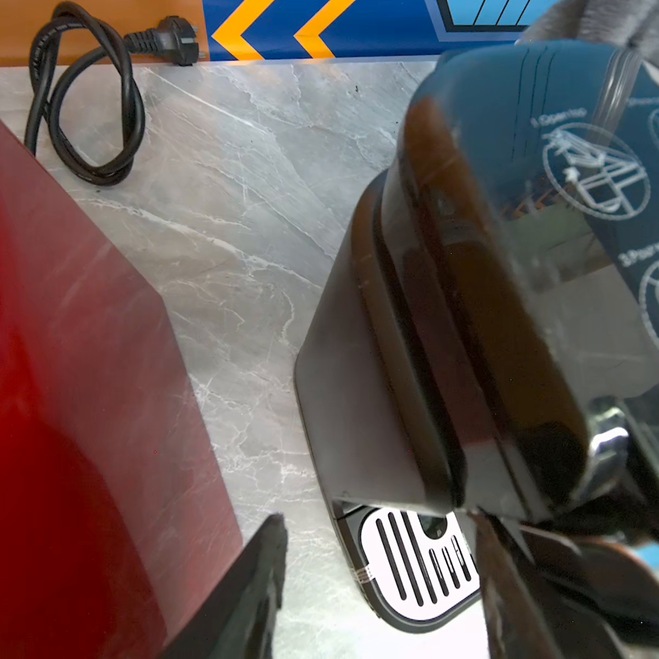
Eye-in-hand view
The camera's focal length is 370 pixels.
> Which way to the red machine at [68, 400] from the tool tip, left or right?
Should be left.
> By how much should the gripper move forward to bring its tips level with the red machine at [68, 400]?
About 2.9 cm, forward only.
